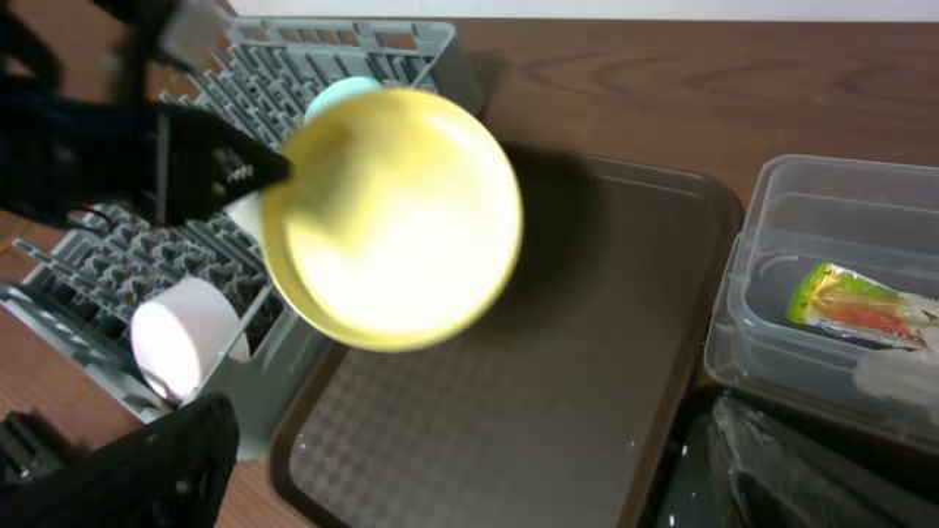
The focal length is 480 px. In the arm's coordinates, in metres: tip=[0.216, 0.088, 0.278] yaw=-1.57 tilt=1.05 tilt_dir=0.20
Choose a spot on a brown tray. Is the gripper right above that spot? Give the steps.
Brown tray: at (496, 430)
Where the gripper would land: below the image
Error right in the image ≈ -0.071 m
Error up in the image ≈ 0.075 m
Image right, in the arm's axes = (cos(yaw), sin(yaw)) = (cos(-1.57), sin(-1.57)) = (0.001, -1.000)
Image up, in the arm's axes = (-sin(yaw), cos(yaw)) = (1.000, 0.001)
Move = error right * image right + error up * image up = -0.071 * (0.001, -1.000) + 0.075 * (1.000, 0.001) = (0.075, 0.071) m
Target = tip + move = (0.216, 0.088) + (0.075, 0.071) = (0.291, 0.159) m
Length of the move = sqrt(0.075^2 + 0.071^2) = 0.103 m
Lined up (within 0.02 m)? 0.103 >= 0.02, so no
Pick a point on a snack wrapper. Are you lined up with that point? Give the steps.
Snack wrapper: at (842, 302)
Where the gripper would land: below the image
Error right in the image ≈ 0.184 m
Error up in the image ≈ 0.136 m
Image right, in the arm's axes = (cos(yaw), sin(yaw)) = (cos(-1.57), sin(-1.57)) = (0.001, -1.000)
Image up, in the arm's axes = (-sin(yaw), cos(yaw)) = (1.000, 0.001)
Move = error right * image right + error up * image up = 0.184 * (0.001, -1.000) + 0.136 * (1.000, 0.001) = (0.136, -0.184) m
Target = tip + move = (0.216, 0.088) + (0.136, -0.184) = (0.352, -0.096) m
Length of the move = sqrt(0.136^2 + (-0.184)^2) = 0.229 m
Lined up (within 0.02 m)? 0.229 >= 0.02, so no
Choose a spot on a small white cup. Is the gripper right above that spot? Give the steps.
Small white cup: at (184, 323)
Where the gripper would land: below the image
Error right in the image ≈ -0.308 m
Error up in the image ≈ 0.151 m
Image right, in the arm's axes = (cos(yaw), sin(yaw)) = (cos(-1.57), sin(-1.57)) = (0.001, -1.000)
Image up, in the arm's axes = (-sin(yaw), cos(yaw)) = (1.000, 0.001)
Move = error right * image right + error up * image up = -0.308 * (0.001, -1.000) + 0.151 * (1.000, 0.001) = (0.151, 0.308) m
Target = tip + move = (0.216, 0.088) + (0.151, 0.308) = (0.367, 0.396) m
Length of the move = sqrt(0.151^2 + 0.308^2) = 0.343 m
Lined up (within 0.02 m)? 0.343 >= 0.02, so no
